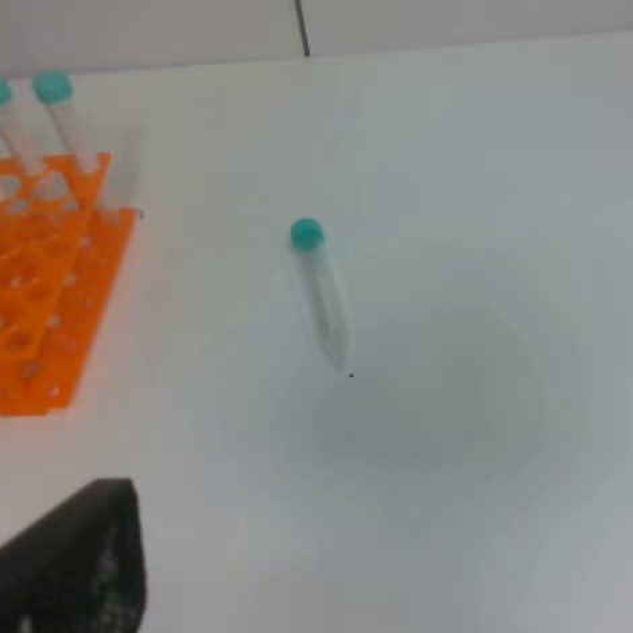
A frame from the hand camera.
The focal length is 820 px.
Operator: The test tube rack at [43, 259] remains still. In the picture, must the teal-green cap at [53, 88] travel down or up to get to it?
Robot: Down.
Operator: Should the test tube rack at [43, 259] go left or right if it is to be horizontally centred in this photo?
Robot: Right.
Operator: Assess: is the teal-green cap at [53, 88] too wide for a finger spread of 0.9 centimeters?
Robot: Yes.
